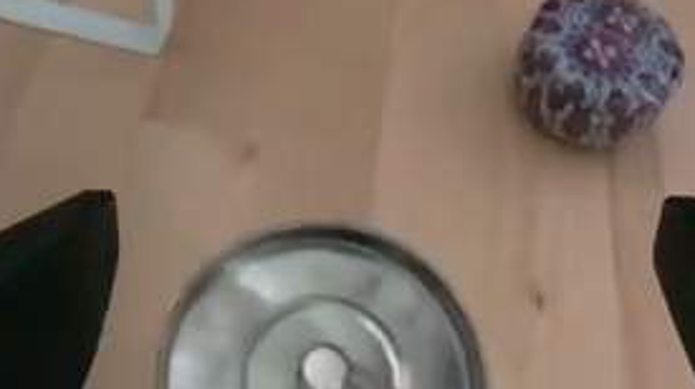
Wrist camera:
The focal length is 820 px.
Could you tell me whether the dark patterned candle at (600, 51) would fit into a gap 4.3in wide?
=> Yes.
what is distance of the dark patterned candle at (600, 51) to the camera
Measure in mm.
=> Maybe 321mm.
